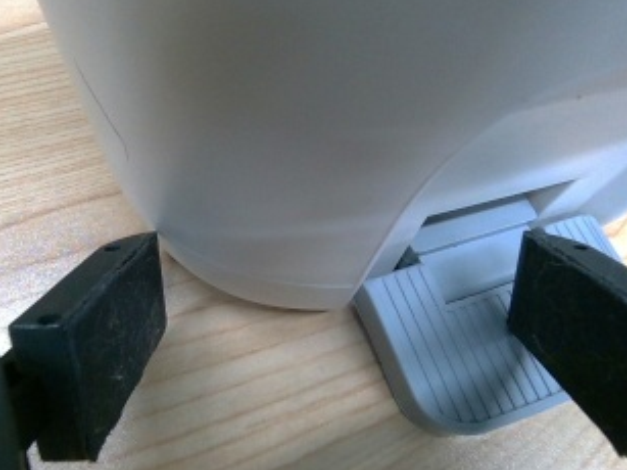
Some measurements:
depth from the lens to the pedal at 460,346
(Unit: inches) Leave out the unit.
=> 4.1
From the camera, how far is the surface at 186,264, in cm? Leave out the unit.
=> 10.2
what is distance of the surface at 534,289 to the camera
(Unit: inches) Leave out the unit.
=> 3.4
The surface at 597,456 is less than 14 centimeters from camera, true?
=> yep
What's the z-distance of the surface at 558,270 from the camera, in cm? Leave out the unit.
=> 8.0
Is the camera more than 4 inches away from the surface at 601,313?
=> nope
